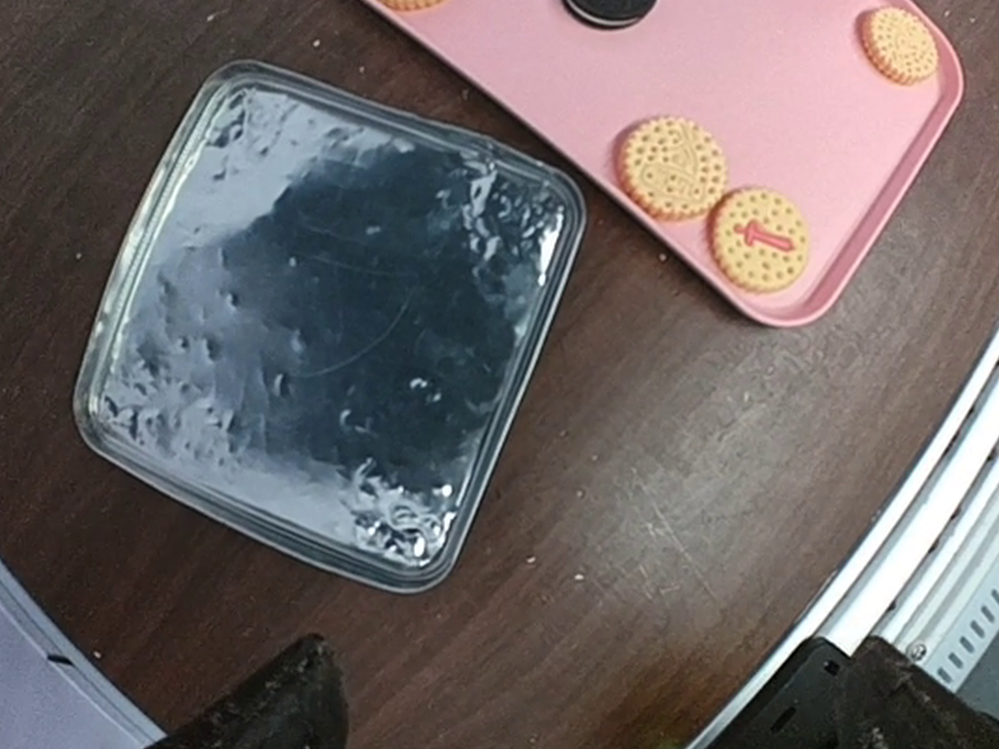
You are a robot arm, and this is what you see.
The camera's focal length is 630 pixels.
Question: Does a rightward nudge carry the tan cookie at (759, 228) toward the centre or away from the centre of the image?
Answer: away from the centre

Question: Turning the camera which way, right or left, would succeed in moving the tan cookie toward the centre of the frame?
Answer: right

